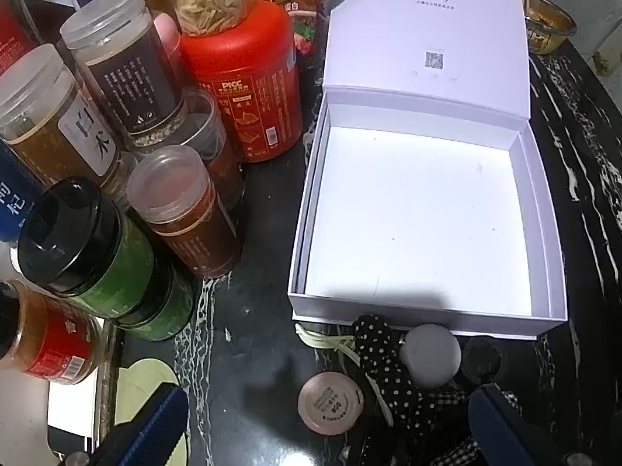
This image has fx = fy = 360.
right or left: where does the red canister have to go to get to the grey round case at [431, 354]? Right.
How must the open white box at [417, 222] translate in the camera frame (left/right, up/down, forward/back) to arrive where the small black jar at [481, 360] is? Right 46 mm, down 128 mm and back 57 mm.
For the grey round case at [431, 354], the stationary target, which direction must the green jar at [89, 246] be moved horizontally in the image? Right.
